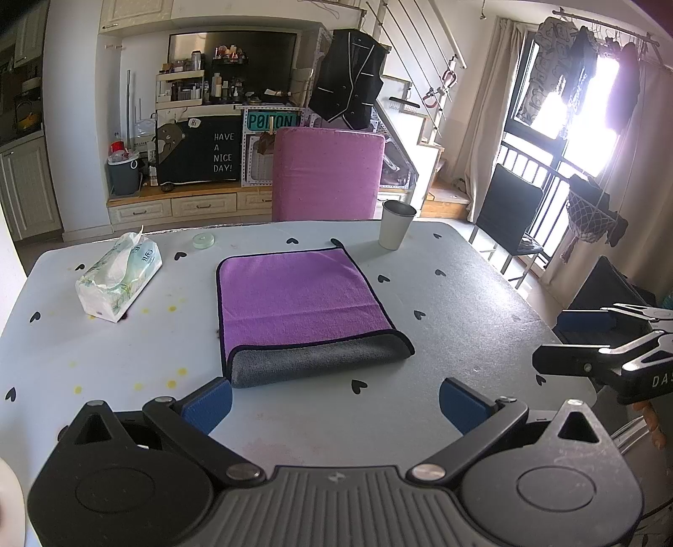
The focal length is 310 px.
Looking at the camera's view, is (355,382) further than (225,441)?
Yes

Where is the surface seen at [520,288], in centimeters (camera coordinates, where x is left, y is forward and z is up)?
(-147.4, 219.0, 14.2)

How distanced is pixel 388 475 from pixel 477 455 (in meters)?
0.025

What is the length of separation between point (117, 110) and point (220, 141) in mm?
954

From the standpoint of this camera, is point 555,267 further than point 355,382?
Yes

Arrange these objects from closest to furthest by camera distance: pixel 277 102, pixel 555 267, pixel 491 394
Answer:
1. pixel 491 394
2. pixel 277 102
3. pixel 555 267

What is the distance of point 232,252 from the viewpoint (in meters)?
0.649

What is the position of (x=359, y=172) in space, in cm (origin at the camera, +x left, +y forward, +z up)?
(-16.6, 203.2, 92.6)

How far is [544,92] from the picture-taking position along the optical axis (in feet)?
4.520

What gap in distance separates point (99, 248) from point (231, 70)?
69.62 inches

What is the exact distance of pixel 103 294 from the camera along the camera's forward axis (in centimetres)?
41.3

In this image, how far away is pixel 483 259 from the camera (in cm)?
81.9

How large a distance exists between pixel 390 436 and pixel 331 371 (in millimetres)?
132

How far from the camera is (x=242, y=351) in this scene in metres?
0.442

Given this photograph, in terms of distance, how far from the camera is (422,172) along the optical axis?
244.9 cm

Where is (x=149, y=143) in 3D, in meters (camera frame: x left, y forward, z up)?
(1.368, 1.795, 1.205)

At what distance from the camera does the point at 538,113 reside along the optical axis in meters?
1.520

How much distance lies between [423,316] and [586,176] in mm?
2560

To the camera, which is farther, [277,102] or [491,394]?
[277,102]

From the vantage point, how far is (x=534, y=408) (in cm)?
45.9

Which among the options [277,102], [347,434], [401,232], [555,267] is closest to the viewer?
[347,434]

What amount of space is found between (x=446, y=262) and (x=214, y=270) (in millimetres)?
555

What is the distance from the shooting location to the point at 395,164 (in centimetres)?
233.1
